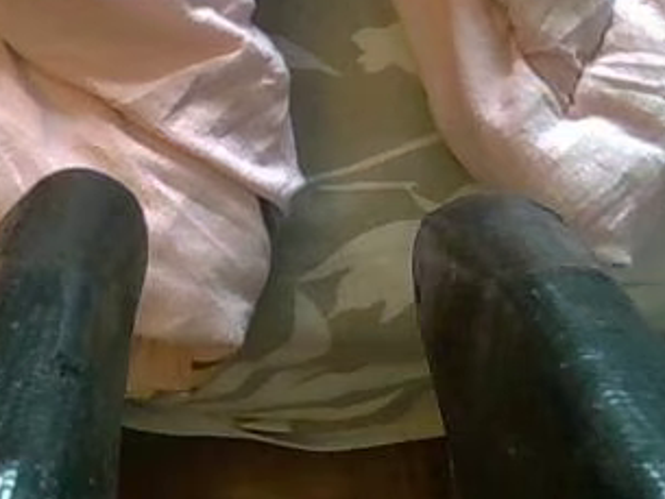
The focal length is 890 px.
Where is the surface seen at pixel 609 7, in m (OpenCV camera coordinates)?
(0.081, -0.072, 0.266)

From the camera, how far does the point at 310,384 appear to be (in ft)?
1.221

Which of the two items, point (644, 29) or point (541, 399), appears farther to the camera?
point (644, 29)

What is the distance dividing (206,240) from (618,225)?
0.120 m

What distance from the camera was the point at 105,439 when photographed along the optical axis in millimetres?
72

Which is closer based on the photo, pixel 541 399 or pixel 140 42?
pixel 541 399

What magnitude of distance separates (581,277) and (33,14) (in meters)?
0.185

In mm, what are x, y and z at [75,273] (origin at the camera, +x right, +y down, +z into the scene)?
(-23, 2, 75)

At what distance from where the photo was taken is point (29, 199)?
94 mm

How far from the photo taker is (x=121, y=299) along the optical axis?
0.084m

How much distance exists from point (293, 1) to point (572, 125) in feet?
0.340

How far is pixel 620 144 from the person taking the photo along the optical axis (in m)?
0.264

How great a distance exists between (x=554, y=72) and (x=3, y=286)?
221 mm

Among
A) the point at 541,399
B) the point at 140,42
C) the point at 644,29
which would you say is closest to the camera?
the point at 541,399

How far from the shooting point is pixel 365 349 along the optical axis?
0.335 meters

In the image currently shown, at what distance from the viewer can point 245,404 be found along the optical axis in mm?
390

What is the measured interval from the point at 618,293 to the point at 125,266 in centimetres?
4.7

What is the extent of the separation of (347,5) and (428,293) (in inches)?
8.31

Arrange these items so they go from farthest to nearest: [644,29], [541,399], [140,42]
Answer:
[644,29]
[140,42]
[541,399]

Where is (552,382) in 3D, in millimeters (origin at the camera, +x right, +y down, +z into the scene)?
(16, 10, 69)

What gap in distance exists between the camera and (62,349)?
65 mm

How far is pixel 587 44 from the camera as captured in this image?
26.6 cm
